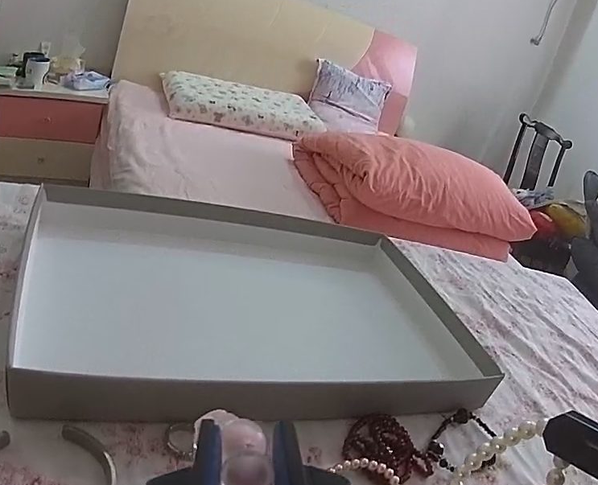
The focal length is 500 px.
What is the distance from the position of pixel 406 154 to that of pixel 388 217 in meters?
0.226

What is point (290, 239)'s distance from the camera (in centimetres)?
45.4

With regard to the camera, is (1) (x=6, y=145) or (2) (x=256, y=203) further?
(1) (x=6, y=145)

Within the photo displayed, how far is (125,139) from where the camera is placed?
1482mm

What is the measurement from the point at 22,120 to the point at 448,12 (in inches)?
87.71

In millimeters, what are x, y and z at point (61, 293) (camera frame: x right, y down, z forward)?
(-154, 31, 295)

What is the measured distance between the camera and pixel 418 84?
105.45 inches

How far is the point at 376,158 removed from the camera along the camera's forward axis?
137.6 cm

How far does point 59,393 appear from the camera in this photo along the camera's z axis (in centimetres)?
20.2

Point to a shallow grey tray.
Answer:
(250, 393)

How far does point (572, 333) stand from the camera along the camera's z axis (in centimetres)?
56.3

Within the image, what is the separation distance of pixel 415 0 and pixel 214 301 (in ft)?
8.390

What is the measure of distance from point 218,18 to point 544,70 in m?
2.205

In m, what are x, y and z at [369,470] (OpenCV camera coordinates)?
(0.043, 0.128, 0.257)

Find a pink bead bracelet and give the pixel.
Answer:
[246, 475]

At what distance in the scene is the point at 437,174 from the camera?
1.436 meters

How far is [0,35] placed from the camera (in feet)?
5.719

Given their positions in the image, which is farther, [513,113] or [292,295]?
[513,113]

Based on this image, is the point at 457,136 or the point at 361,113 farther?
the point at 457,136
